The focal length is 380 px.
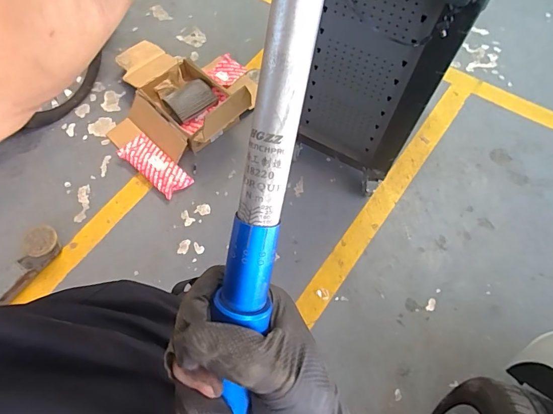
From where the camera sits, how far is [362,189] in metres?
1.593

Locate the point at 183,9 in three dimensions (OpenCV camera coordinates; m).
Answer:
(-0.518, -1.094, 2.083)

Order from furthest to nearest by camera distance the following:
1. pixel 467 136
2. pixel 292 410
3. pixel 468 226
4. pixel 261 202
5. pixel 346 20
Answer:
pixel 467 136 → pixel 468 226 → pixel 346 20 → pixel 292 410 → pixel 261 202

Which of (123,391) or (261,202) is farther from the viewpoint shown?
(123,391)

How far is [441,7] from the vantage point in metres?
0.894

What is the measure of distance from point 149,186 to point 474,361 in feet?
4.576

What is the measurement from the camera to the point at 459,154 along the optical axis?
171.8cm

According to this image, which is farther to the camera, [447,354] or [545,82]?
[545,82]

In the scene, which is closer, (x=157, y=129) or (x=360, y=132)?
(x=360, y=132)

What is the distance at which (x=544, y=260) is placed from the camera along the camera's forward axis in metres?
1.509

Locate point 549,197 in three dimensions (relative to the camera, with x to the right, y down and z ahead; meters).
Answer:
(1.118, -0.040, 1.646)

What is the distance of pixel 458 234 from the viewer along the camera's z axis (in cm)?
155.2

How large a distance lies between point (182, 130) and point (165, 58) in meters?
0.492

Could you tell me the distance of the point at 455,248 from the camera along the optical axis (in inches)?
60.07

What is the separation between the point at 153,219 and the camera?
5.197 ft

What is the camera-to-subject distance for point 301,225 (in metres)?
1.574

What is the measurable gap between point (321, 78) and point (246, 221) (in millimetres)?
1193

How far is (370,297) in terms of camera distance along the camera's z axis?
144.0 cm

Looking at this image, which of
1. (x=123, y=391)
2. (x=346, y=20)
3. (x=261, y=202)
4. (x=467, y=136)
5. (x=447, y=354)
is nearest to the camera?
(x=261, y=202)

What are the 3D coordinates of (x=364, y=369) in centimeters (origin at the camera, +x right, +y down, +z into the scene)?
(30.2, 56.5, 135.0)

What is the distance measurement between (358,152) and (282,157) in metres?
1.315

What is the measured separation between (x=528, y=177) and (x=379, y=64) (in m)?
1.000

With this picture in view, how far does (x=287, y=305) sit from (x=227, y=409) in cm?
6.8
